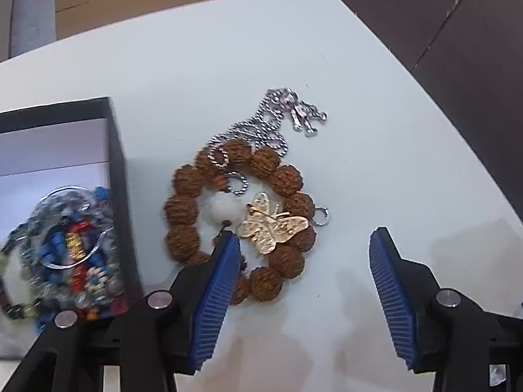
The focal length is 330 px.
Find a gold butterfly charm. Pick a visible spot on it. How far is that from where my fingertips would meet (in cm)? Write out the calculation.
Where the fingertips would meet: pixel (305, 236), depth: about 13.1 cm
Gold butterfly charm: pixel (271, 226), depth: about 18.3 cm
Forward = object depth - fingertip depth = 18.3 - 13.1 = 5.2 cm
Right of the fingertips: about -1.9 cm
Down from the fingertips: about 0.8 cm
Distance = sqrt(forward^2 + right^2 + down^2) = sqrt(5.2^2 + (-1.9)^2 + 0.8^2) = 5.6 cm
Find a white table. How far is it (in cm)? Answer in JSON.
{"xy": [176, 60], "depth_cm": 23.7}
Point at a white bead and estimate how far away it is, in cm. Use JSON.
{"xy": [222, 209], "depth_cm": 17.8}
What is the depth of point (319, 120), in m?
0.246
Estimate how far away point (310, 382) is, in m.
0.148
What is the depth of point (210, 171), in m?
0.185
